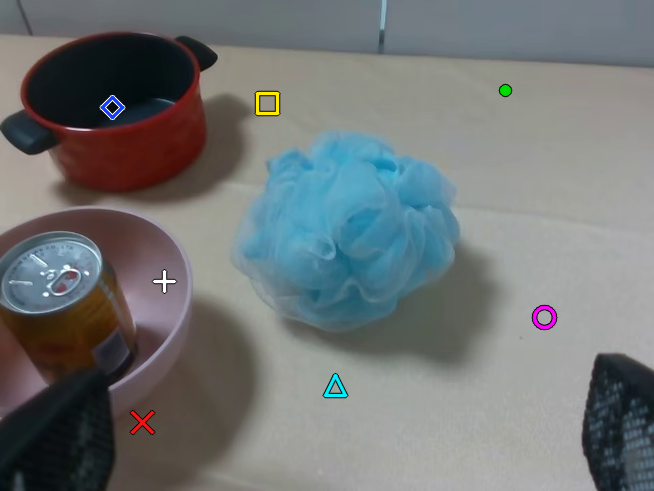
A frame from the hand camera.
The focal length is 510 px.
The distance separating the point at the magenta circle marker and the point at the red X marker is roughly 12.0 inches.
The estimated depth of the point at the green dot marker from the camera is 24.0 inches.
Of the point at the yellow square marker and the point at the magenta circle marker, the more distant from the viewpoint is the point at the yellow square marker.
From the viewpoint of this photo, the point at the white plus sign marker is 15.1 inches away.
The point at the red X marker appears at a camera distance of 13.7 inches.
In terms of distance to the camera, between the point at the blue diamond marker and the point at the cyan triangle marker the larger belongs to the point at the blue diamond marker.
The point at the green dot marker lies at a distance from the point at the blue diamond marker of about 18.0 inches.
